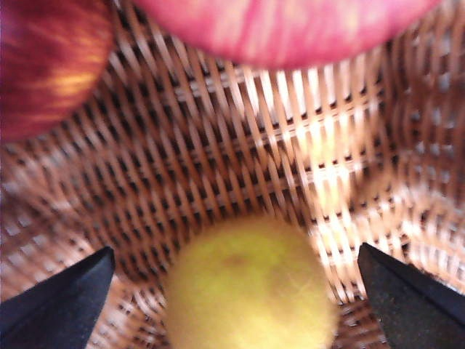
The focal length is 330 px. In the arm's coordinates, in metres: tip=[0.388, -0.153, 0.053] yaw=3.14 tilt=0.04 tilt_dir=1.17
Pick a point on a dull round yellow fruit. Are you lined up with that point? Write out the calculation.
Dull round yellow fruit: pixel (251, 291)
Going straight down, the gripper lands at: (240, 254)
Gap right in the image ≈ 0.003 m
Gap up in the image ≈ 0.008 m (measured in the arm's xy plane; from this camera angle, the point appears below the landing spot)
Image right, in the arm's axes = (cos(yaw), sin(yaw)) = (cos(3.14), sin(3.14)) = (-1.000, 0.002)
Image up, in the arm's axes = (-sin(yaw), cos(yaw)) = (-0.002, -1.000)
Move = gap right × image right + gap up × image up = 0.003 × (-1.000, 0.002) + 0.008 × (-0.002, -1.000) = (-0.003, -0.008) m
New position = tip + move = (0.388, -0.153) + (-0.003, -0.008) = (0.385, -0.161) m
Distance to move = √((-0.003)² + (-0.008)²) = 0.009 m
Lined up (within 0.02 m)? 0.009 < 0.02, so yes
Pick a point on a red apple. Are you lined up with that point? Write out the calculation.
Red apple: pixel (290, 25)
Going straight down, the gripper lands at: (240, 254)
Gap right in the image ≈ 0.008 m
Gap up in the image ≈ 0.077 m
Image right, in the arm's axes = (cos(yaw), sin(yaw)) = (cos(3.14), sin(3.14)) = (-1.000, 0.002)
Image up, in the arm's axes = (-sin(yaw), cos(yaw)) = (-0.002, -1.000)
Move = gap right × image right + gap up × image up = 0.008 × (-1.000, 0.002) + 0.077 × (-0.002, -1.000) = (-0.008, -0.077) m
New position = tip + move = (0.388, -0.153) + (-0.008, -0.077) = (0.380, -0.230) m
Distance to move = √((-0.008)² + (-0.077)²) = 0.077 m
Lined up (within 0.02 m)? 0.077 ≥ 0.02, so no
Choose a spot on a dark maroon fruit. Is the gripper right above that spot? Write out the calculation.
Dark maroon fruit: pixel (43, 61)
Going straight down, the gripper lands at: (240, 254)
Gap right in the image ≈ -0.039 m
Gap up in the image ≈ 0.071 m
Image right, in the arm's axes = (cos(yaw), sin(yaw)) = (cos(3.14), sin(3.14)) = (-1.000, 0.002)
Image up, in the arm's axes = (-sin(yaw), cos(yaw)) = (-0.002, -1.000)
Move = gap right × image right + gap up × image up = -0.039 × (-1.000, 0.002) + 0.071 × (-0.002, -1.000) = (0.039, -0.071) m
New position = tip + move = (0.388, -0.153) + (0.039, -0.071) = (0.427, -0.224) m
Distance to move = √(0.039² + (-0.071)²) = 0.081 m
Lined up (within 0.02 m)? 0.081 ≥ 0.02, so no
